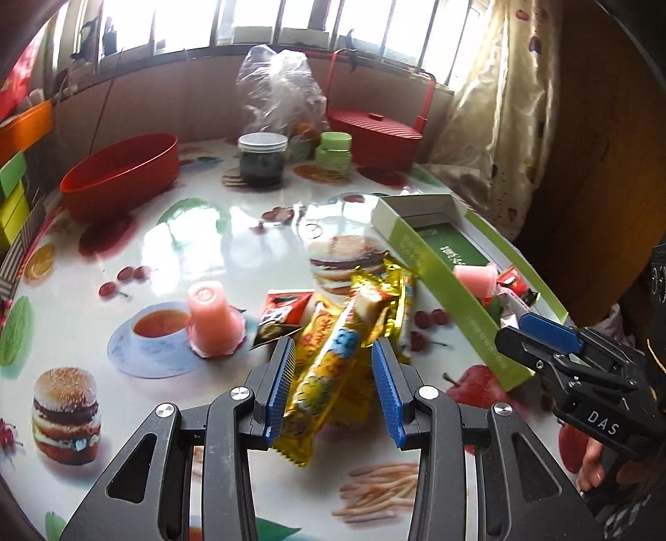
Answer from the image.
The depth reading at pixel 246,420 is 6.9 centimeters.
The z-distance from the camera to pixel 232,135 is 47.4 centimeters.
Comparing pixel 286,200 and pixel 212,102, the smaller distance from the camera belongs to pixel 286,200.
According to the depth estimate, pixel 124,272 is 19.0 centimeters from the camera.
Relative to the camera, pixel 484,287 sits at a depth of 21.9 centimeters.
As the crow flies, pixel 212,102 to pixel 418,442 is 61.7 centimeters.
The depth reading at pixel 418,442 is 6.2 centimeters.
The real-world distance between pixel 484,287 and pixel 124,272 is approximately 35.4 centimeters.
